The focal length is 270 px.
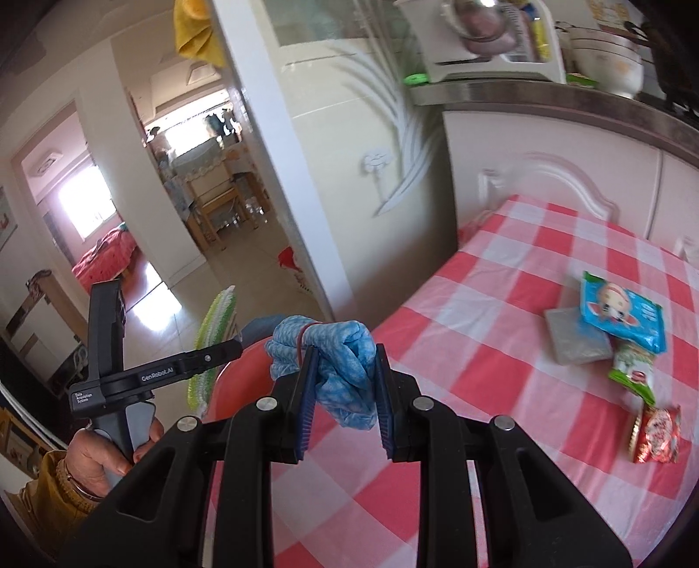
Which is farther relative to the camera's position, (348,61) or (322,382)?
(348,61)

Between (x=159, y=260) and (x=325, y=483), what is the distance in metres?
2.346

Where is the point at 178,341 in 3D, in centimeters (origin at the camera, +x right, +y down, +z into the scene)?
(-100.1, 33.4, 135.2)

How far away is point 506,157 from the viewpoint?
0.358m

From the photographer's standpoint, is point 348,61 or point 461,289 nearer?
point 461,289

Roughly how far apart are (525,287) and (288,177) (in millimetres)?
328

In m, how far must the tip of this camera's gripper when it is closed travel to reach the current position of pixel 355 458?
0.107

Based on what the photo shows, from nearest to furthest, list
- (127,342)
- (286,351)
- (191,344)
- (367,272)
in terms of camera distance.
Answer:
(286,351) → (367,272) → (191,344) → (127,342)

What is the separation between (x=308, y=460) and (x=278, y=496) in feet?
0.139

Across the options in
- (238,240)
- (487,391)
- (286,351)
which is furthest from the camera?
(238,240)

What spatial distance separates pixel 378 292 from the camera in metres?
0.610

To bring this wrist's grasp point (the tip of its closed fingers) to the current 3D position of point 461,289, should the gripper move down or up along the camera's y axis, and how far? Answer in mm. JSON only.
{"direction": "up", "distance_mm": 32}

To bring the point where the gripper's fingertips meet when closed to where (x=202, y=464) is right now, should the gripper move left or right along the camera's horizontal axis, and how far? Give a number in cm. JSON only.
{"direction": "left", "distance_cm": 4.3}

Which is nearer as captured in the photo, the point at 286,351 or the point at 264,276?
the point at 286,351

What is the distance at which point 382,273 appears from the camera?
0.594 m

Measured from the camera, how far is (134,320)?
1755 mm

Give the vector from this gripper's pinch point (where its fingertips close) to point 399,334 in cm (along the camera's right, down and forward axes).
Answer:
(5.1, 1.1, 12.5)

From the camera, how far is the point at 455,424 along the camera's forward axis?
0.219 ft

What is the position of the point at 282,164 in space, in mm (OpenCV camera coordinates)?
(-87, -164, 332)

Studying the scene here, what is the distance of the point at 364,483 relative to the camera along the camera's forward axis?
0.157 m

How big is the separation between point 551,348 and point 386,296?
0.462 m

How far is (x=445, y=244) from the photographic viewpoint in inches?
27.70

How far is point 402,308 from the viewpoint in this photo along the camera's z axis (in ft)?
0.913

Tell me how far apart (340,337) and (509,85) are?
42.1 centimetres

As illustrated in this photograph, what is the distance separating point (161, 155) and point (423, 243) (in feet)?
8.617

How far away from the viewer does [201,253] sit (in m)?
2.085

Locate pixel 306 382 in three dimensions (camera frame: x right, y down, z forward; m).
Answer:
(-0.014, 0.035, 0.092)
